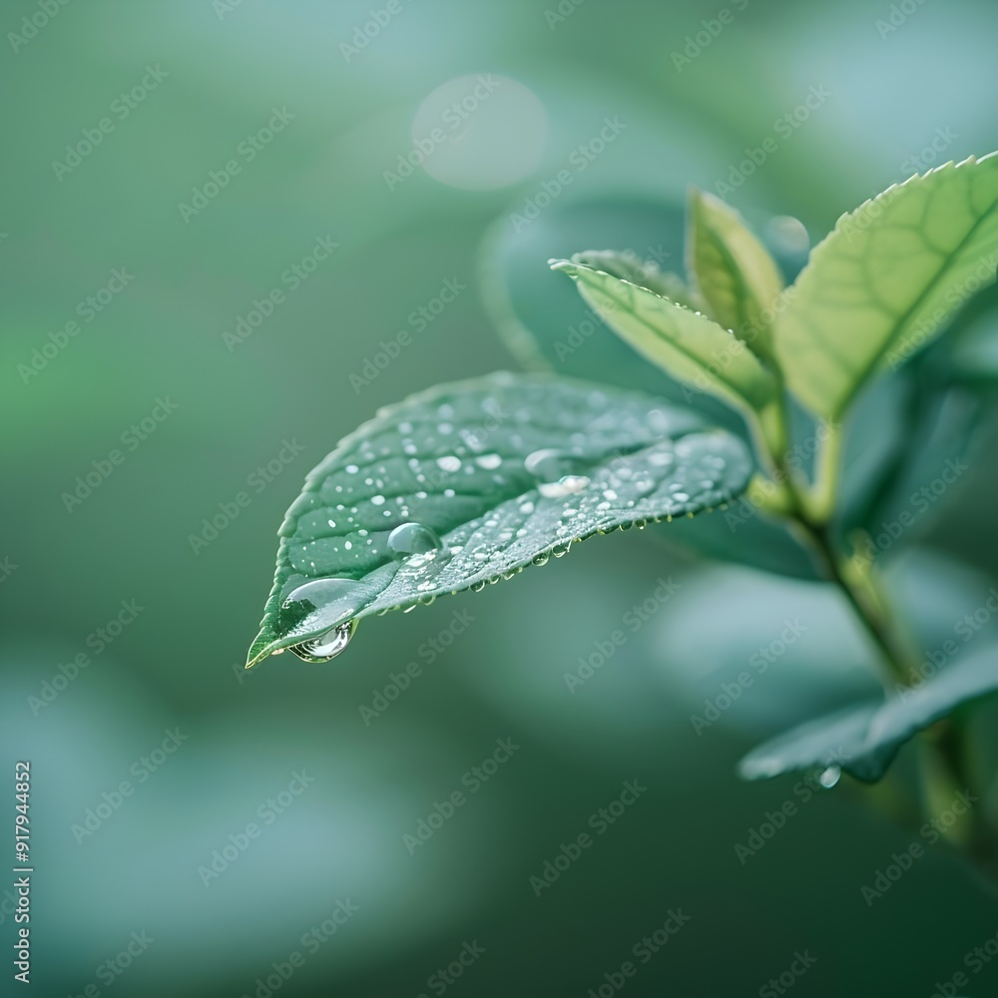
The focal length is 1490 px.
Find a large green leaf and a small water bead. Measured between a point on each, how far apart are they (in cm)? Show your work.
Large green leaf: pixel (483, 494), depth: about 13.2 cm
Small water bead: pixel (325, 644), depth: about 12.7 cm
Gap in the image plane: about 1.8 cm
Depth gap = 13.2 - 12.7 = 0.5 cm
Total distance = sqrt(gap in the image plane^2 + depth gap^2) = sqrt(1.8^2 + 0.5^2) = 1.9 cm
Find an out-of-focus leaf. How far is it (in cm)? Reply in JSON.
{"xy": [677, 338], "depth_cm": 13.7}
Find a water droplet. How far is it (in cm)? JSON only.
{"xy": [321, 593], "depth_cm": 11.8}
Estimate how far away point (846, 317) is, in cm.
13.9
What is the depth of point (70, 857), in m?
0.20
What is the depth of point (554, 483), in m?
0.13
